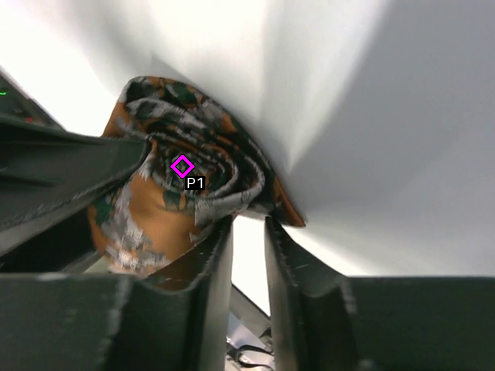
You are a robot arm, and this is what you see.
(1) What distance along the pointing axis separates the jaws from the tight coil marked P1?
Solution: 11 mm along the approach axis.
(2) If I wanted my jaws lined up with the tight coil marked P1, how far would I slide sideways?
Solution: Roughly 27 mm left.
